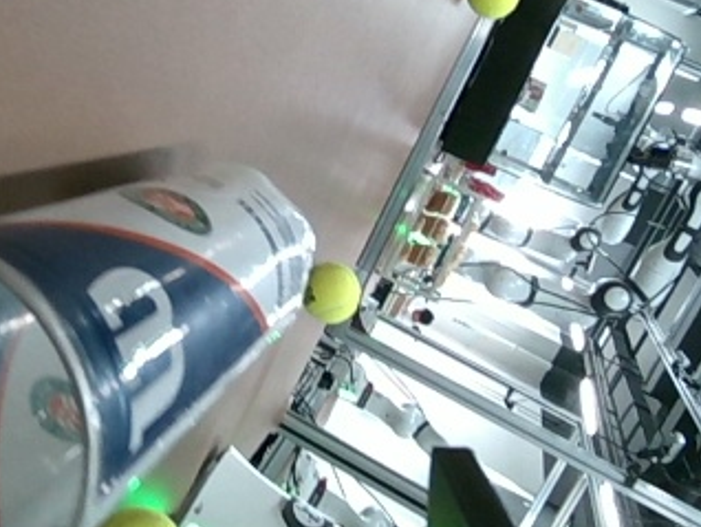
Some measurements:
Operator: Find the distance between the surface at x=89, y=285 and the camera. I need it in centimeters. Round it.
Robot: Approximately 18 centimeters.
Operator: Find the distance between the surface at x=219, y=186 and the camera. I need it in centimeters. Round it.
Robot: Approximately 28 centimeters.
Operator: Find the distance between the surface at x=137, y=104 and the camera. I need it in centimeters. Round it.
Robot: Approximately 28 centimeters.
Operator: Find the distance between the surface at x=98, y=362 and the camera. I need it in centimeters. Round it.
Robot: Approximately 16 centimeters.
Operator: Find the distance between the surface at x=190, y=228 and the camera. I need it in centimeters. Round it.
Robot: Approximately 24 centimeters.
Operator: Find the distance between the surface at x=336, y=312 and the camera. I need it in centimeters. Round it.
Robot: Approximately 98 centimeters.
